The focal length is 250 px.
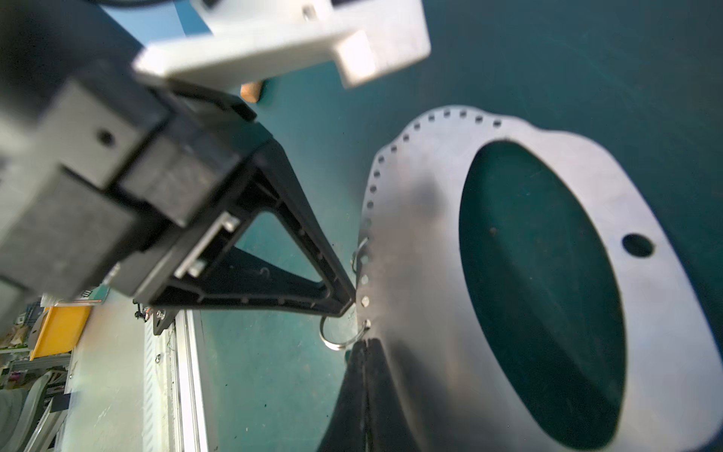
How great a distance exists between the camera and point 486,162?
139 mm

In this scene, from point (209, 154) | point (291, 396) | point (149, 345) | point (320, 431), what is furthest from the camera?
point (149, 345)

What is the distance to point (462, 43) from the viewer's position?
0.168 m

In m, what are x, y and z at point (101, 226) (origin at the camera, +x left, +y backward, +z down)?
(0.061, -0.059, 0.004)

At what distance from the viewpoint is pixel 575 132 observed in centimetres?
11.8

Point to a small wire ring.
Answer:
(337, 341)

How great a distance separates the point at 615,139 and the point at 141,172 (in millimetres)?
170

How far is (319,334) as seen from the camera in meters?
0.179

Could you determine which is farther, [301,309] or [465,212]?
[465,212]

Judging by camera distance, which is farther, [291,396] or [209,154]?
[291,396]

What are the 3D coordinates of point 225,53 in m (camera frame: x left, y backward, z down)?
(0.037, -0.068, -0.038)

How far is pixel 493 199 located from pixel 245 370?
23.6 cm

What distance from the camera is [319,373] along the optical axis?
6.81 inches

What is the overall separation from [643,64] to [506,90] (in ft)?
0.174

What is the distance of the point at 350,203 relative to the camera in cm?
19.4

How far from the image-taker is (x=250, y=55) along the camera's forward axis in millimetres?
71

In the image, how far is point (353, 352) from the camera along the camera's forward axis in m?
0.083

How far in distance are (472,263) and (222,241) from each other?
4.53 inches
